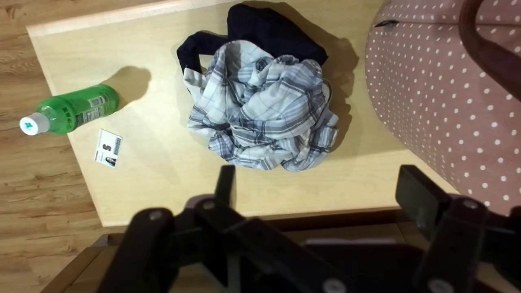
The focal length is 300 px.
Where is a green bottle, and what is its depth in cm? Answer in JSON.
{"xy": [83, 107], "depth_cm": 54.3}
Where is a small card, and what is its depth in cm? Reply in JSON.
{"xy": [108, 148], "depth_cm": 69.8}
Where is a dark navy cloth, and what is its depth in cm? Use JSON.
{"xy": [268, 32], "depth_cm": 50.9}
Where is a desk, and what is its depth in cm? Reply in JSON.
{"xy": [163, 195], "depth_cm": 72.6}
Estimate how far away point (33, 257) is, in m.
1.44
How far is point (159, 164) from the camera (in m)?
0.70
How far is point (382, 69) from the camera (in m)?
0.50
